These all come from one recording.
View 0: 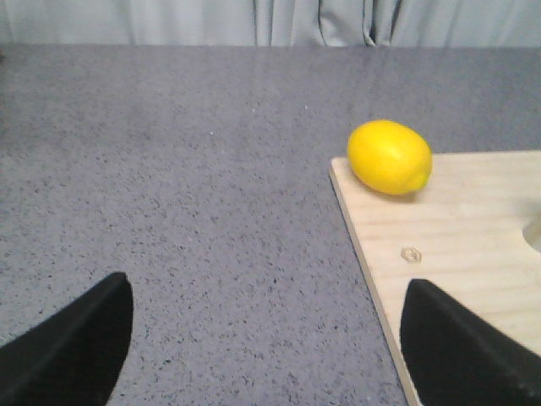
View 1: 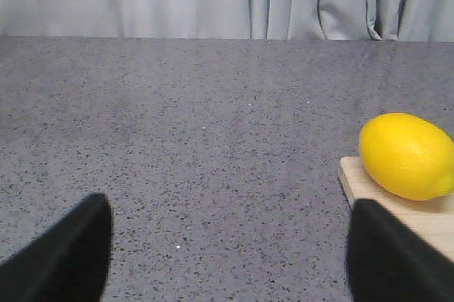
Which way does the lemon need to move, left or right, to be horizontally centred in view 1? Left
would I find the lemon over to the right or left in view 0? Right
